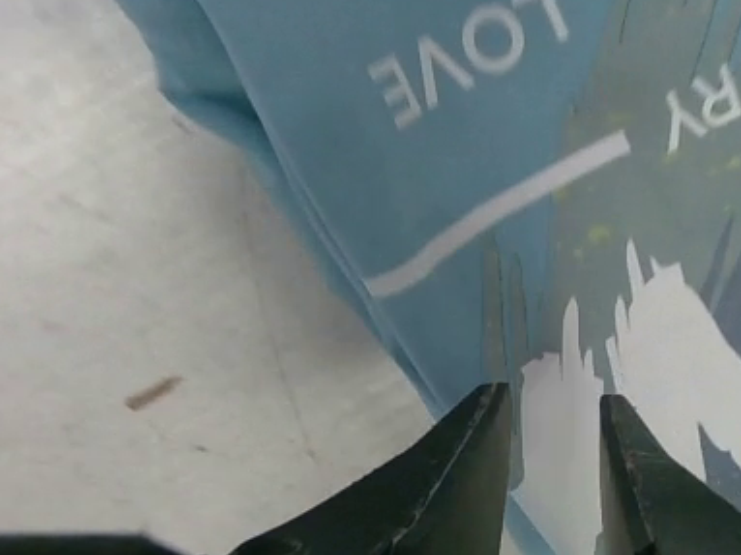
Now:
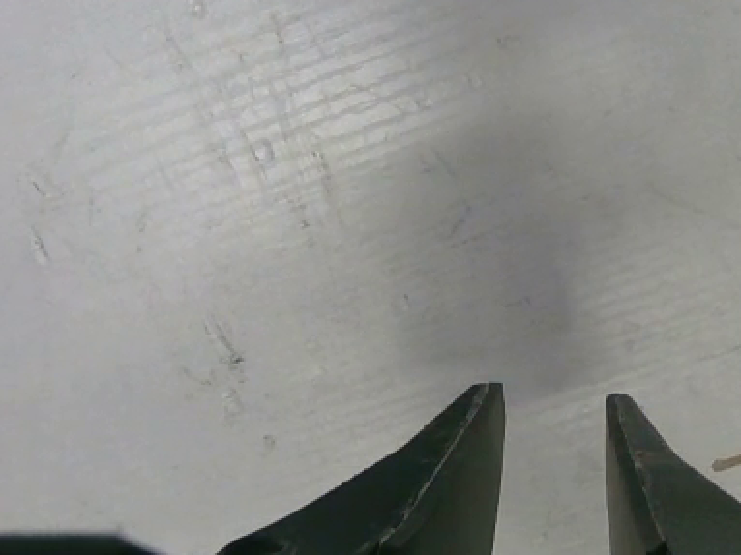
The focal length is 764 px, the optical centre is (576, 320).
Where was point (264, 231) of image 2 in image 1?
out of view
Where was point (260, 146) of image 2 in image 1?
out of view
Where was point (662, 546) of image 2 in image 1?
on the gripper
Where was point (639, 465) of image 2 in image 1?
on the gripper
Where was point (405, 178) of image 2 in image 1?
out of view
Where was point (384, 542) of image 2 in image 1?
on the gripper
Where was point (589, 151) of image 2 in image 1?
out of view
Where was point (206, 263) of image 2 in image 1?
out of view
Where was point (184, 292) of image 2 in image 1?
out of view
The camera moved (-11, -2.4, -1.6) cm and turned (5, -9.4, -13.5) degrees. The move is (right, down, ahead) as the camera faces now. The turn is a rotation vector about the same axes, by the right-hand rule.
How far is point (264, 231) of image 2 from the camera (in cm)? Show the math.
Same point in image 1: out of view, so can't triangulate
Depth by eye: about 16.3 cm
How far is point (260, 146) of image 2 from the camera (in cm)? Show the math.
Same point in image 1: out of view, so can't triangulate
Depth by eye: about 15.8 cm
